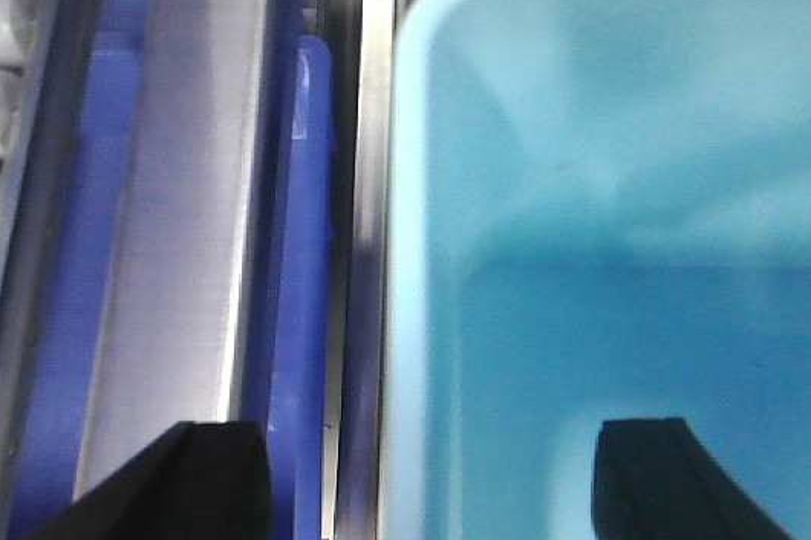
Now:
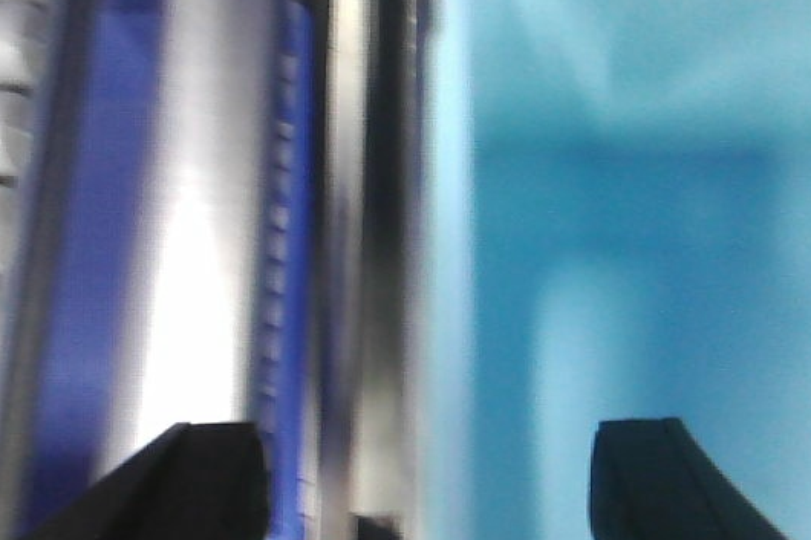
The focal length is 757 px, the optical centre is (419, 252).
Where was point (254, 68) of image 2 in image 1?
[236, 149]
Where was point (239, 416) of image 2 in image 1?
out of view
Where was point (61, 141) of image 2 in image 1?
[37, 218]
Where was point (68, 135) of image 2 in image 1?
[44, 210]
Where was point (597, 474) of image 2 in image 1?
on the gripper
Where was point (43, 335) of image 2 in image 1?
[9, 435]
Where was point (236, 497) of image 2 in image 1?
on the gripper
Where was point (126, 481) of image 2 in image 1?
on the gripper
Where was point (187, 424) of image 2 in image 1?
on the gripper
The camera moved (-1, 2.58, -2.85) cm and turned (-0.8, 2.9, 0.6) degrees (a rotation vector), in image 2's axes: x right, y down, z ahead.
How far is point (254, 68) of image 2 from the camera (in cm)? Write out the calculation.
In image 1: (236, 149)
Lens distortion: small
Without the rotation = (236, 149) rotated by (0.8, -2.9, -0.6) degrees = (193, 139)
Disparity in y = 139 - 68 = 71 px
Pixels from centre = 139 - 252 = -113 px
Depth = (focal length × move down - pixels from centre × move ahead) / disparity = (757 × 2.58 - (-113) × (-2.85)) / 71 = (1953.06 - 322.05) / 71 = 1631.01 / 71 = 23.0 cm
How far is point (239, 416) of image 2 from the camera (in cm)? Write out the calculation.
In image 1: out of view, so can't triangulate
Depth ≈ 21.1 cm
